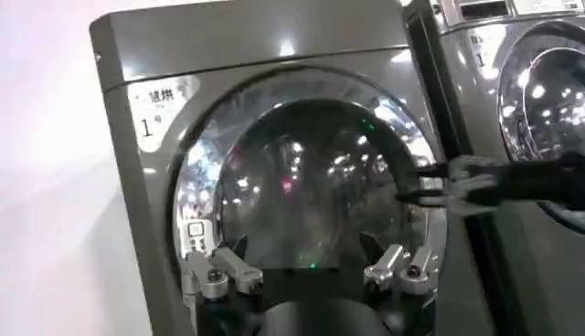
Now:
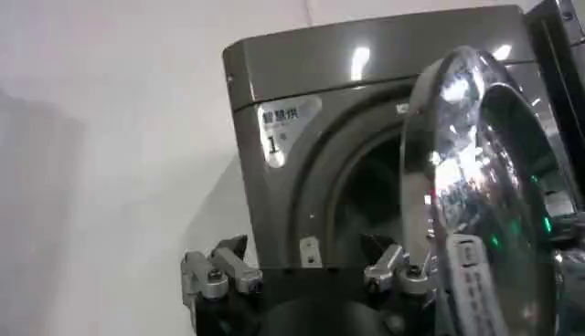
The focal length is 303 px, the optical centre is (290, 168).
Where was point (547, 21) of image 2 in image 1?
[422, 12]
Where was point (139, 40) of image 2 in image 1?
[21, 14]
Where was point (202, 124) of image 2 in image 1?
hidden
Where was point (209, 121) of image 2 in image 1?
hidden
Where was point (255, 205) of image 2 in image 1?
[129, 192]
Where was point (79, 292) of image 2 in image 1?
out of view
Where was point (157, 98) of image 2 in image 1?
[50, 82]
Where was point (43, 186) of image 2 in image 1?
out of view
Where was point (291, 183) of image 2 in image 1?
[166, 168]
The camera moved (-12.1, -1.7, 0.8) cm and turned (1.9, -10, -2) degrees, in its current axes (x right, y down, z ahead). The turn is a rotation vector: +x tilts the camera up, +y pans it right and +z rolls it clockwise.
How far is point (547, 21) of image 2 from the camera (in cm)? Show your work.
Match in image 1: (422, 12)
Lens distortion: small
With the camera's turn undone = (422, 12) rotated by (-1.9, 10, 2) degrees = (494, 16)
Parallax in x = 494 - 547 = -53 px
Pixels from centre = 494 - 290 = 204 px
Depth = (focal length * move right - pixels from centre * move ahead) / parallax = (303 * (-12.1) - 204 * 0.8) / (-53) = (-3666.3 - 163.2) / (-53) = -3829.5 / (-53) = 72.3 cm
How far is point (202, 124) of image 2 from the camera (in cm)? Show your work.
Match in image 1: hidden, so can't triangulate
Depth by eye ≈ 128.5 cm
